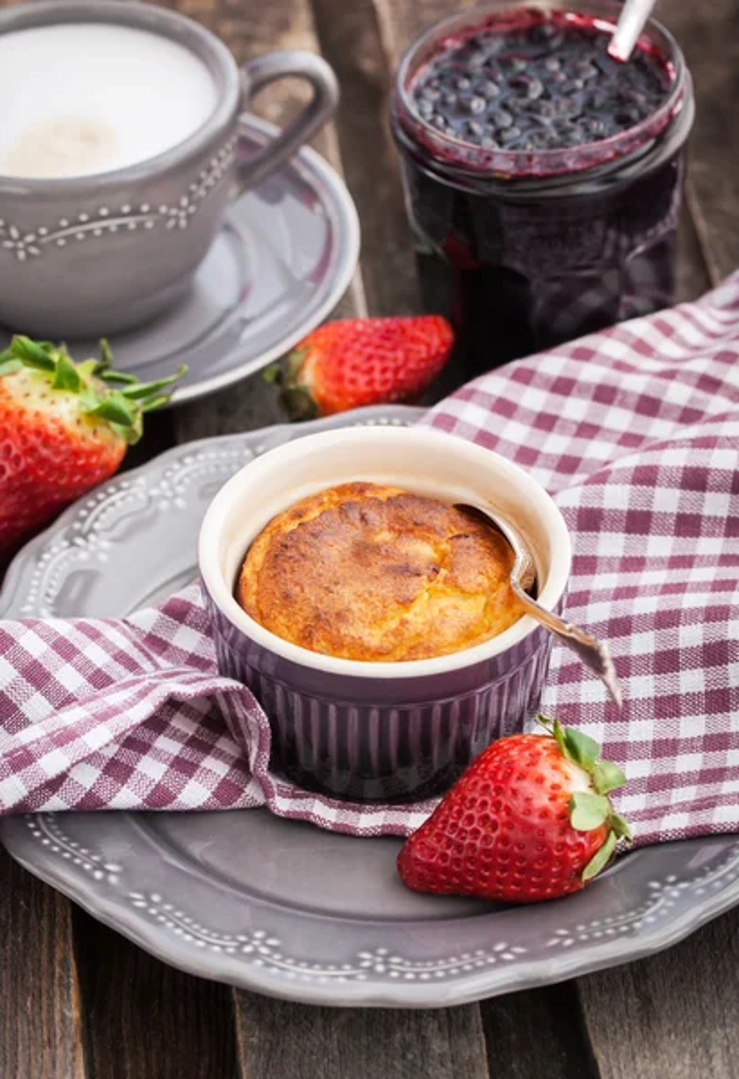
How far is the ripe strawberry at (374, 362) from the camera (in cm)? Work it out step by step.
Opposite edges: (273, 377), (454, 345)
Real size ≈ 5.2 cm
Size in the image = √((454 − 273)² + (377 − 345)²) = 184 px
Focal length ≈ 3000 px
Distance = focal length × real size / size in the image = 3000 × 5.2 / 184 = 84.8 cm
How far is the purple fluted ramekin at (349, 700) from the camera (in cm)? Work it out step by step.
Opposite edges: (199, 570), (571, 570)
Real size ≈ 8.9 cm
Size in the image = 571 − 199 = 372 px
Distance = focal length × real size / size in the image = 3000 × 8.9 / 372 = 71.8 cm
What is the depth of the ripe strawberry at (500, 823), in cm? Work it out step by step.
Opposite edges: (405, 840), (630, 840)
Real size ≈ 5.1 cm
Size in the image = 630 − 405 = 225 px
Distance = focal length × real size / size in the image = 3000 × 5.1 / 225 = 68.0 cm
